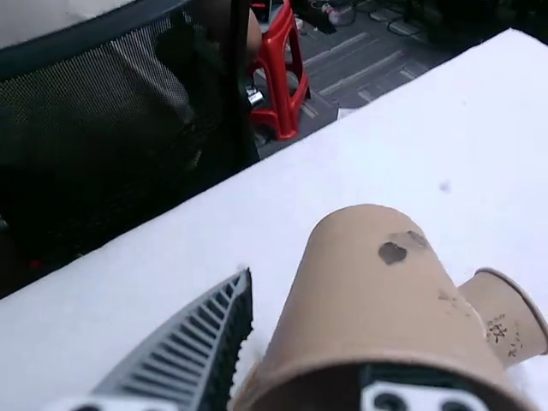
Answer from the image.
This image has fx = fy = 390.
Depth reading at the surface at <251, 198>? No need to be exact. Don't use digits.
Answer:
Fifteen inches.
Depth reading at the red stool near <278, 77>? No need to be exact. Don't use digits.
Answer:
Forty-five inches.
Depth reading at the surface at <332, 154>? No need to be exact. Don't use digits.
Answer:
Sixteen inches.
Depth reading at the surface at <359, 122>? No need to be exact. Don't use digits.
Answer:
Sixteen inches.
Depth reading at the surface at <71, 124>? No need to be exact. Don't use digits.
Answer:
Seventeen inches.
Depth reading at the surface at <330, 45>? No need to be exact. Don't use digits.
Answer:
Sixty-two inches.
